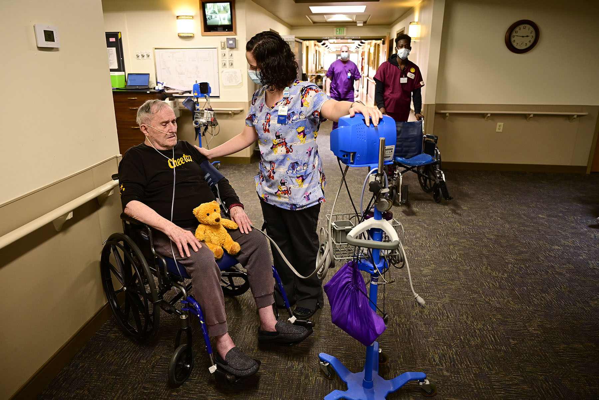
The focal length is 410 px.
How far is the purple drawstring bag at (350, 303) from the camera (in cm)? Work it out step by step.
Edges: (335, 273), (370, 345)
Real size ≈ 28.9 cm
Apparent size = √((370 - 335)² + (345 - 273)²) = 80 px
Depth = focal length · real size / apparent size = 410 · 28.9 / 80 = 148.1 cm
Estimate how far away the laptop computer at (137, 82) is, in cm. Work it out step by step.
Edges: (126, 81), (149, 81)
Real size ≈ 28.8 cm
Apparent size = 149 - 126 = 23 px
Depth = focal length · real size / apparent size = 410 · 28.8 / 23 = 513.4 cm
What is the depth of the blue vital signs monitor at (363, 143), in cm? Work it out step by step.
Edges: (330, 139), (396, 139)
Real size ≈ 22.9 cm
Apparent size = 396 - 330 = 66 px
Depth = focal length · real size / apparent size = 410 · 22.9 / 66 = 142.3 cm
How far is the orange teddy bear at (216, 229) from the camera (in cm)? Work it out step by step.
Edges: (195, 208), (236, 254)
Real size ≈ 28.2 cm
Apparent size = √((236 - 195)² + (254 - 208)²) = 62 px
Depth = focal length · real size / apparent size = 410 · 28.2 / 62 = 186.5 cm
